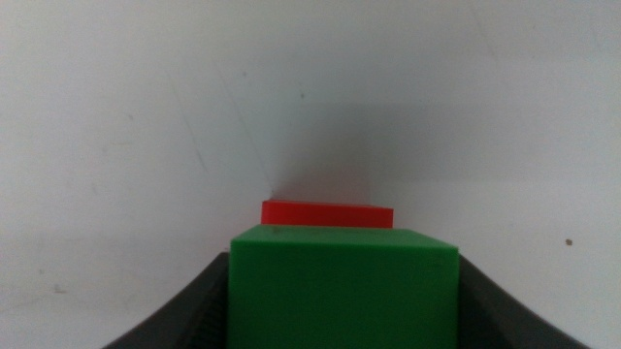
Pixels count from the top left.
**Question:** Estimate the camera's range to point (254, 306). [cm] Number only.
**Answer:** 10.6

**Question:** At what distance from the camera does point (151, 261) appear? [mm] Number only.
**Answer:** 206

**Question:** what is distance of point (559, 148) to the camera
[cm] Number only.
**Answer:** 21.9

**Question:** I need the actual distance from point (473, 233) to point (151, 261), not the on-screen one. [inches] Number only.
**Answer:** 6.1

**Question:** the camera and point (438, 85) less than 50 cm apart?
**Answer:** Yes

